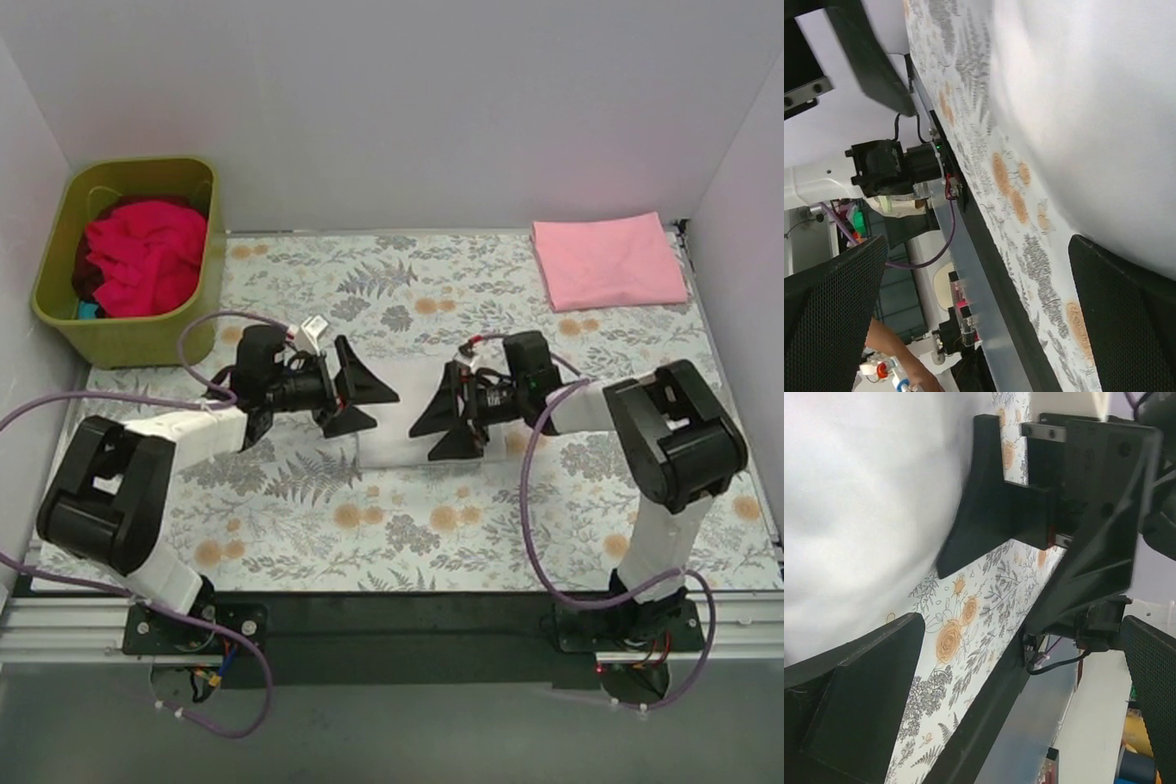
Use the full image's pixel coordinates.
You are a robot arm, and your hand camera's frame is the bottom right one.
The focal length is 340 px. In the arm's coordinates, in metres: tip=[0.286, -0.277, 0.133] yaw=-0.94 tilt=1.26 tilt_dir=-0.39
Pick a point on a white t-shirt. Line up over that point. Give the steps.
White t-shirt: at (848, 499)
Spot straight below the gripper: (851, 589)
Error right in the image ≈ 0.006 m
Error up in the image ≈ 0.047 m
Image right, in the arm's axes = (cos(yaw), sin(yaw)) = (cos(-0.94), sin(-0.94)) = (0.590, -0.808)
Image up, in the arm's axes = (-sin(yaw), cos(yaw)) = (0.808, 0.590)
Move = error right × image right + error up × image up = 0.006 × (0.590, -0.808) + 0.047 × (0.808, 0.590) = (0.042, 0.023) m
New position = tip + move = (0.286, -0.277) + (0.042, 0.023) = (0.328, -0.254) m
Distance to move = √(0.042² + 0.023²) = 0.048 m
Lined up before the move (within 0.02 m)? 0.048 ≥ 0.02, so no
